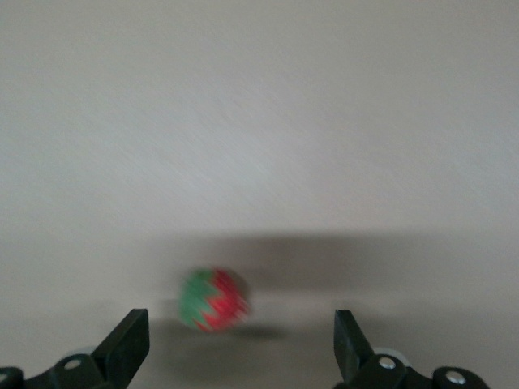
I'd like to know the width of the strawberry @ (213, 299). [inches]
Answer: About 1.5 in
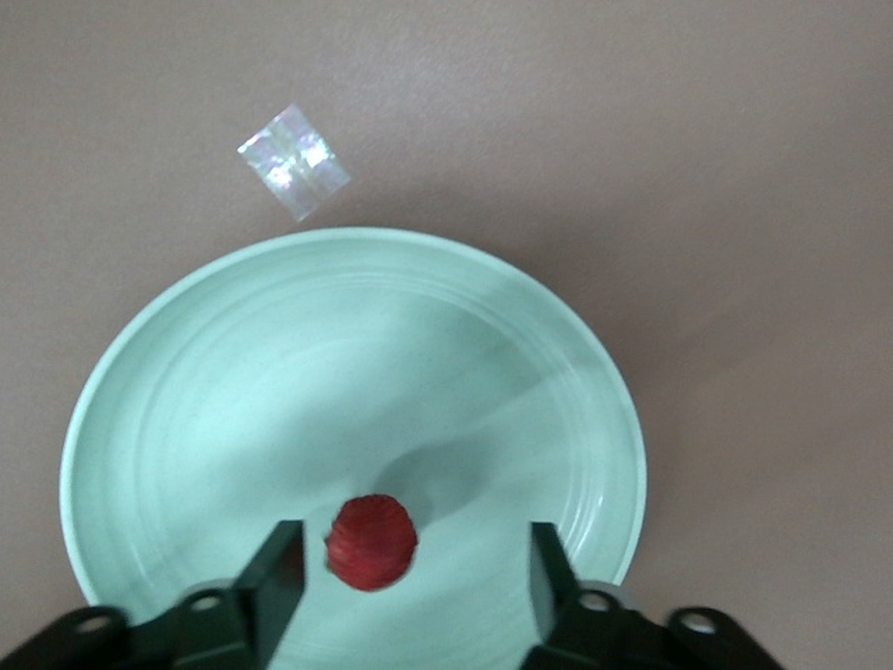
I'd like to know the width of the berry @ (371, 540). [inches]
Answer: About 1.2 in
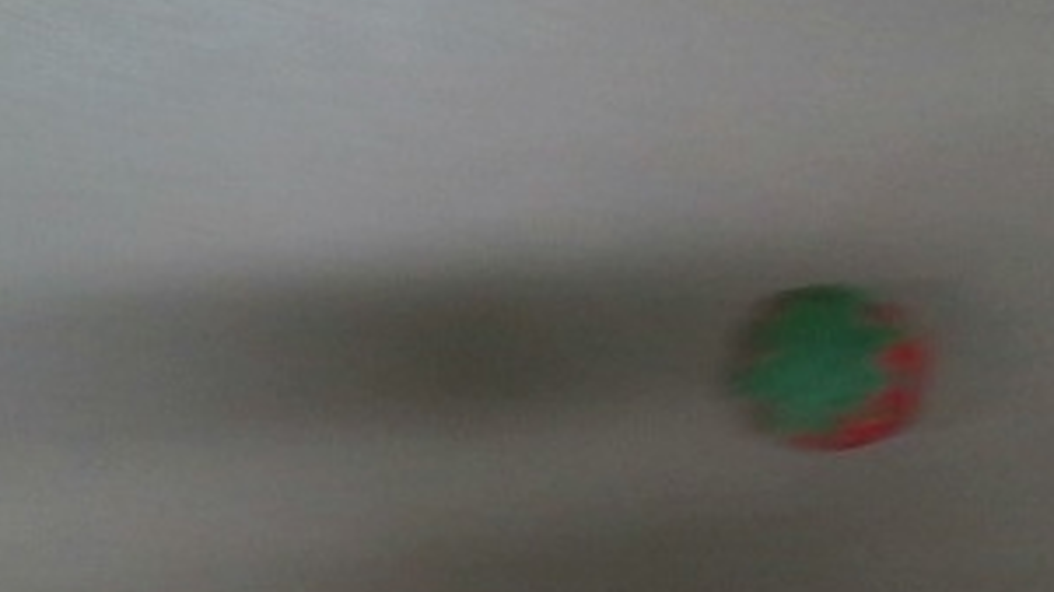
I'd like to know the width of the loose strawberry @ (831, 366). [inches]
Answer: About 1.6 in
